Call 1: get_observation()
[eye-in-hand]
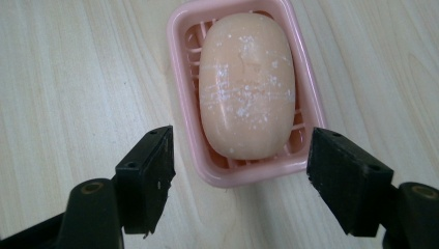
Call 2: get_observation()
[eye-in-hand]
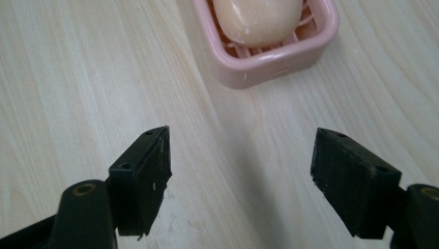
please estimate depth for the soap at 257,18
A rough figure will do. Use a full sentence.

Relative to the camera, the soap at 257,18 sits at a depth of 13 centimetres.

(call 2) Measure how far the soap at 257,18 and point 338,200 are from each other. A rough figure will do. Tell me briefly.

Straight-line distance, the soap at 257,18 to point 338,200: 11 centimetres.

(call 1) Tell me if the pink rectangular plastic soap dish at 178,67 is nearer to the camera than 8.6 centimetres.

No

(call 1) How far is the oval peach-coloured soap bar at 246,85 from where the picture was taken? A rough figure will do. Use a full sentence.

By my estimate, the oval peach-coloured soap bar at 246,85 is 13 centimetres from the camera.

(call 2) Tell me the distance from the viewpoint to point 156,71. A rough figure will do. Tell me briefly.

Point 156,71 appears at a camera distance of 18 centimetres.

